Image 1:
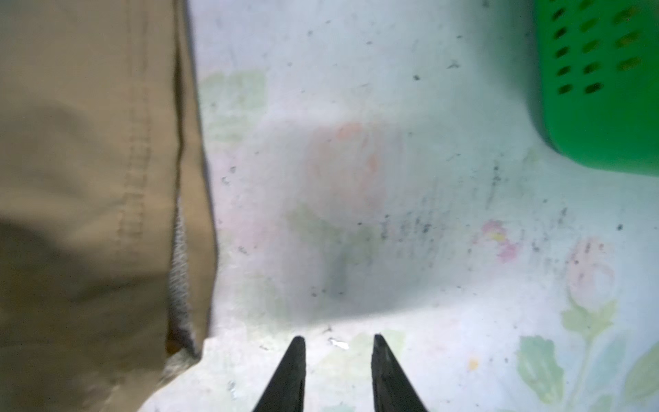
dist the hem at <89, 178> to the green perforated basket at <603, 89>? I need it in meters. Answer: 0.207 m
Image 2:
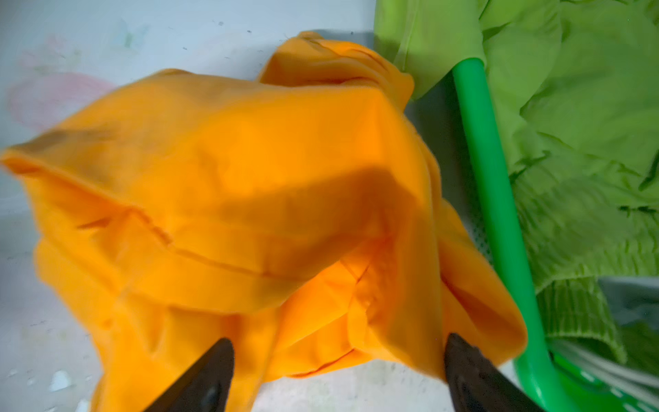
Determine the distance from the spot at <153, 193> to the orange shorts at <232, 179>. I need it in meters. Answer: I get 0.030 m.
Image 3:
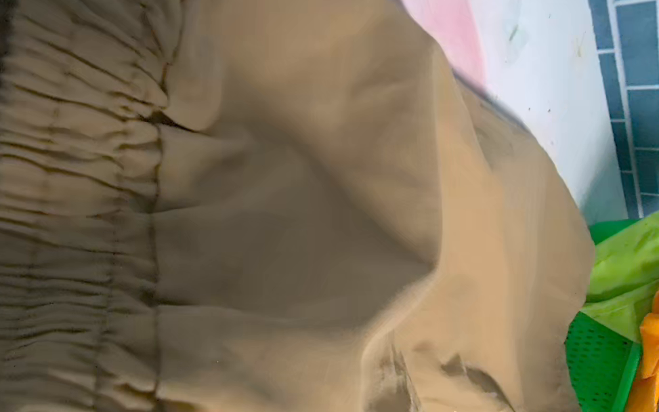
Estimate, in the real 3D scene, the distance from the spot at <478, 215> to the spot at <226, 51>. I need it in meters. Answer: About 0.192 m.
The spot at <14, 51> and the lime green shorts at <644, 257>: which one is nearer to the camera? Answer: That would be the spot at <14, 51>.
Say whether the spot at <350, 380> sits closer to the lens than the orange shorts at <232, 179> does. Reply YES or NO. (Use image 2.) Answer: NO
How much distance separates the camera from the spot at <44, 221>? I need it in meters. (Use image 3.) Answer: Around 0.116 m.
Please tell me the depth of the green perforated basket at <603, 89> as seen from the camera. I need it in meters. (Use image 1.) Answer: Roughly 0.089 m.
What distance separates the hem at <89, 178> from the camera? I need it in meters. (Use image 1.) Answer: 0.095 m.
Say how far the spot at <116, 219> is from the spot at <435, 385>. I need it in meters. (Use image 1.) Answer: Close to 0.178 m.
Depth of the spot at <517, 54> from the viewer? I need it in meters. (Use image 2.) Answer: Estimated at 0.159 m.
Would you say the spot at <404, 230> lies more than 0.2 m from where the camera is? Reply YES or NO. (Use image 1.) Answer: NO
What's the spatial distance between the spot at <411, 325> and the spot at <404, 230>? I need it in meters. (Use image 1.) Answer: 0.049 m
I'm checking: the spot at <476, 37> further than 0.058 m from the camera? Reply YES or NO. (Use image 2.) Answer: YES
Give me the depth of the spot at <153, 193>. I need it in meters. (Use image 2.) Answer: 0.094 m or so.
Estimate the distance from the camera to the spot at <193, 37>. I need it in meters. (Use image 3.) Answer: 0.144 m.
